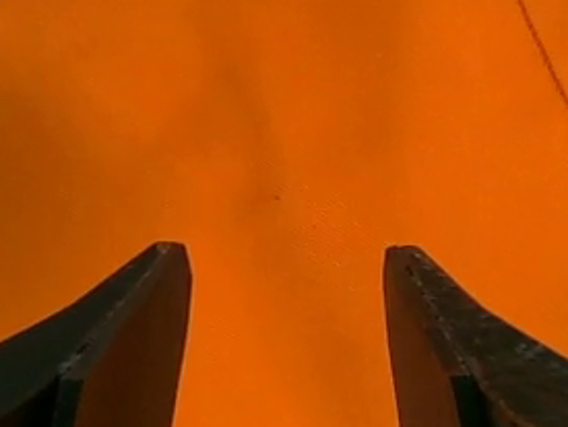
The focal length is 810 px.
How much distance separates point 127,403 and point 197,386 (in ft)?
0.508

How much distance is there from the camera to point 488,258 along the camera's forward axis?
0.265 m

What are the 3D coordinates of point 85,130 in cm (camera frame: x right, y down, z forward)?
(-6.0, -2.5, 24.5)

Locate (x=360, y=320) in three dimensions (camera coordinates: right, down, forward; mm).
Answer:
(25, 34, 260)

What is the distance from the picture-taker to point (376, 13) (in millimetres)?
250

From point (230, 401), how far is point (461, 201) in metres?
0.098

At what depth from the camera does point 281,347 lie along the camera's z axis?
0.259 meters

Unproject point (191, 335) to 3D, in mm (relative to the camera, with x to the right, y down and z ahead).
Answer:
(-29, 38, 255)

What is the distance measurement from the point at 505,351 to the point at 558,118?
0.190m

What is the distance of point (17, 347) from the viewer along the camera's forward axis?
0.097 meters

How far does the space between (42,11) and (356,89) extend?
0.098 meters

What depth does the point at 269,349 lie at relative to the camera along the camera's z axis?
25.9 centimetres

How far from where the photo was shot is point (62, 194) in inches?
9.70

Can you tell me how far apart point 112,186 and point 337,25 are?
0.085 metres

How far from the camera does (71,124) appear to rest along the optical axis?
0.800 ft

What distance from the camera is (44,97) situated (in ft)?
0.794

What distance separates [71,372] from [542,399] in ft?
0.160

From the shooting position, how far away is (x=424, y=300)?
0.111 meters
